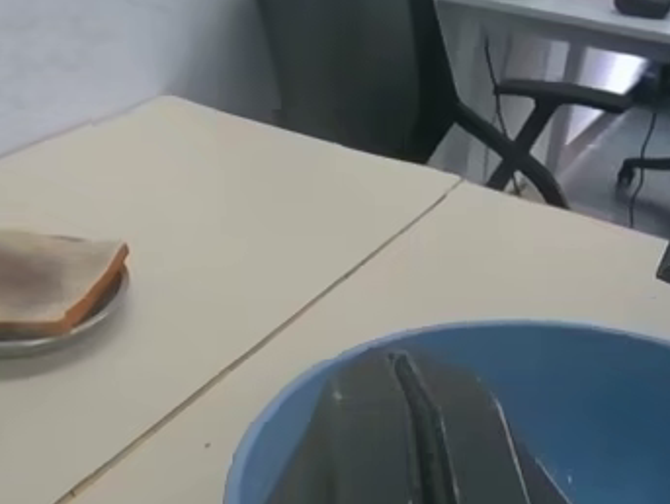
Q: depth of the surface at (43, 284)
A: 47.9 cm
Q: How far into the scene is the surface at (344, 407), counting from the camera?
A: 7.5 cm
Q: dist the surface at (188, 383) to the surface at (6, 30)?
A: 44.2 cm
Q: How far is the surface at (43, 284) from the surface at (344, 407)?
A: 44.3 cm
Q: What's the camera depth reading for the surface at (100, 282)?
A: 48.8 cm
